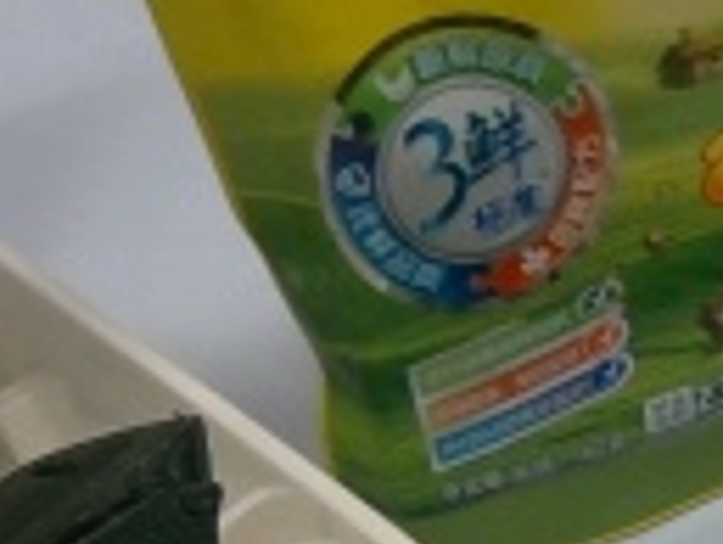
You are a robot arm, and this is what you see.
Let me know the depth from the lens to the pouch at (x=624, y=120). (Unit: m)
0.182
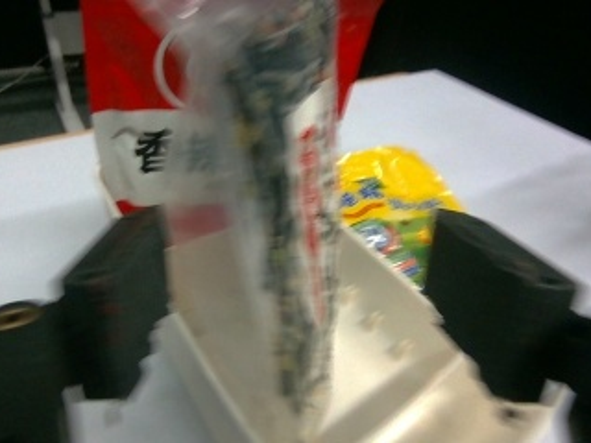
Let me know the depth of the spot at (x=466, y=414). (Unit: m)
0.231
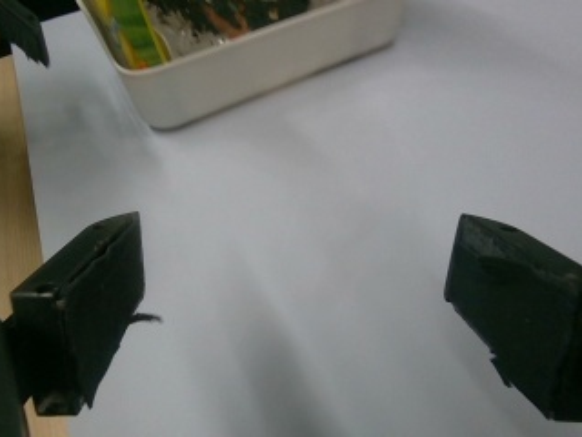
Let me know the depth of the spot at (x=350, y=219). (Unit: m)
0.210
